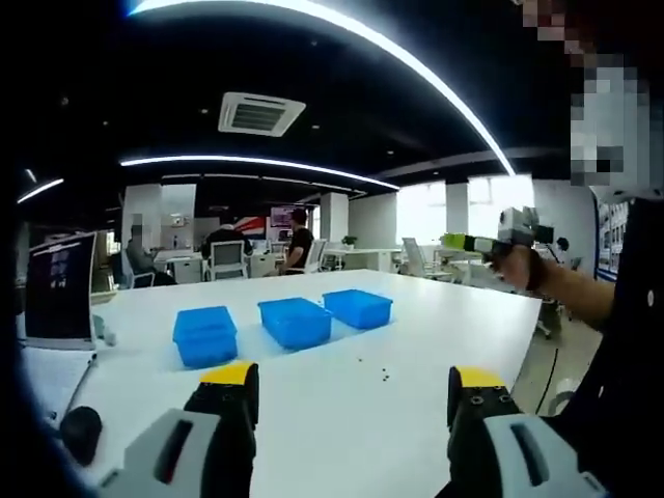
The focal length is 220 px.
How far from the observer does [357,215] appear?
5446 mm

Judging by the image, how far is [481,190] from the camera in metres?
3.998

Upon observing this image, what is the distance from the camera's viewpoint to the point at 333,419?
0.688 feet

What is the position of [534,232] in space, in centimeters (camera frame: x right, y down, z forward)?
(32.5, -6.1, 27.4)

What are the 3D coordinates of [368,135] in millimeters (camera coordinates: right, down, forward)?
(318, -2010, 2870)

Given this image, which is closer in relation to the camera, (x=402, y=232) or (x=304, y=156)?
(x=304, y=156)

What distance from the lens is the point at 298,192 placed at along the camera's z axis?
5.124 m

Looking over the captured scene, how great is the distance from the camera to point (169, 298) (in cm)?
63.1

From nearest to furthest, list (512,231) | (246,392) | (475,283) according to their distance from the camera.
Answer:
1. (246,392)
2. (512,231)
3. (475,283)

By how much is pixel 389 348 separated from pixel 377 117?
290.3 centimetres

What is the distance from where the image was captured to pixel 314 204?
5313mm

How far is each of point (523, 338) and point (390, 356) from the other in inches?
12.89

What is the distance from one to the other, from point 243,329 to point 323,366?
238 mm

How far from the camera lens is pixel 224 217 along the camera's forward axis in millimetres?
4499

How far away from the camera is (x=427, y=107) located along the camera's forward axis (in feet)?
6.604

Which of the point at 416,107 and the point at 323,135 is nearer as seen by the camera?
the point at 416,107

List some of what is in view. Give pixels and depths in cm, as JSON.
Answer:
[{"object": "counter", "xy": [436, 332], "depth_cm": 45.9}]

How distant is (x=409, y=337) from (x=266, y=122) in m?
2.780
